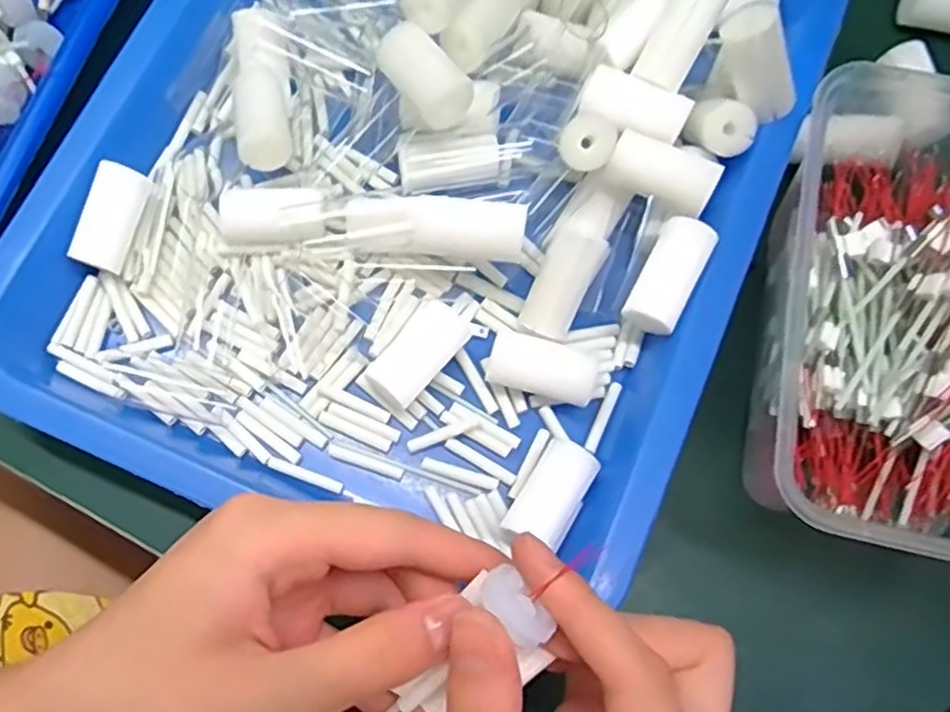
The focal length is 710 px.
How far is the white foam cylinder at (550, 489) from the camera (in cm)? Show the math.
Opposite edges: (569, 440), (515, 535)
Actual size ≈ 4.1 cm
Size in the image = √((569 − 515)² + (535 − 440)²) = 109 px
Distance from the camera = focal length × actual size ÷ size in the image = 710 × 4.1 ÷ 109 = 26.7 cm
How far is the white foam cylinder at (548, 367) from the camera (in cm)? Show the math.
Opposite edges: (490, 350), (599, 387)
Actual size ≈ 4.5 cm
Size in the image = √((599 − 490)² + (387 − 350)²) = 115 px
Distance from the camera = focal length × actual size ÷ size in the image = 710 × 4.5 ÷ 115 = 27.8 cm
